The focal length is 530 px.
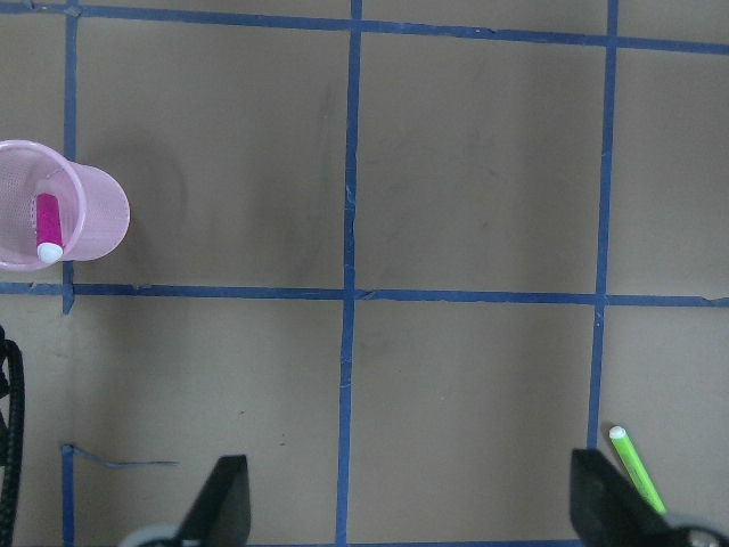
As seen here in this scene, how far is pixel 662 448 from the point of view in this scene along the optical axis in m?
0.52

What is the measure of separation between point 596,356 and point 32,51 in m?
0.57

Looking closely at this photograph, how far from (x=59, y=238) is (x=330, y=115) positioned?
24.0 cm

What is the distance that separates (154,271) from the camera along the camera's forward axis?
0.47 m

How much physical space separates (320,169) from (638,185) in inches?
11.77

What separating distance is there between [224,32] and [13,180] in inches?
8.32

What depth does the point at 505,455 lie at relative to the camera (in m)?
0.50

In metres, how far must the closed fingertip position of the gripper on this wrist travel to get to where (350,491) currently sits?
0.36

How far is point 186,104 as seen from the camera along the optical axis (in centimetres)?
46.4

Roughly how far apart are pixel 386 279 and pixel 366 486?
194mm

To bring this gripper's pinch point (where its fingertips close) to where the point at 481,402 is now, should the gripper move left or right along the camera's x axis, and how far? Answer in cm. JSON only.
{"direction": "right", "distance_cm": 9.6}

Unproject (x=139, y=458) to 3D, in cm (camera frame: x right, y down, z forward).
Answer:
(-20.5, 16.7, 47.8)

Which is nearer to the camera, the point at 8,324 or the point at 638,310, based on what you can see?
the point at 8,324

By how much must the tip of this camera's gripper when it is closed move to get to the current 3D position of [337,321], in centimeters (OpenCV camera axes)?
(-3.8, -1.3, 32.4)

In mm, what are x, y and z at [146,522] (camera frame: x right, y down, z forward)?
(-201, 227, 481)

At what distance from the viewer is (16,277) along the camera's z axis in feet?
1.51

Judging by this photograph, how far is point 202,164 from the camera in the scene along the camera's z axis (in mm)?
467

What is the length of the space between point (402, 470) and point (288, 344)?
16.0 centimetres

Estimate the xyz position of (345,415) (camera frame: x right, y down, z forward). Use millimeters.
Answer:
(-20, 131, 490)

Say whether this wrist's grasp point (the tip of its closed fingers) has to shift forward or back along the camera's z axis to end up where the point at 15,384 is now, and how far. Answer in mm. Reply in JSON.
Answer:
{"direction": "forward", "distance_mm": 164}

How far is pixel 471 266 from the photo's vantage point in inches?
19.35

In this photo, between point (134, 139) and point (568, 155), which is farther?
point (568, 155)

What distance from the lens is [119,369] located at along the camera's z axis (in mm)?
472

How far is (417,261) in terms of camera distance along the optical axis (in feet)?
1.60
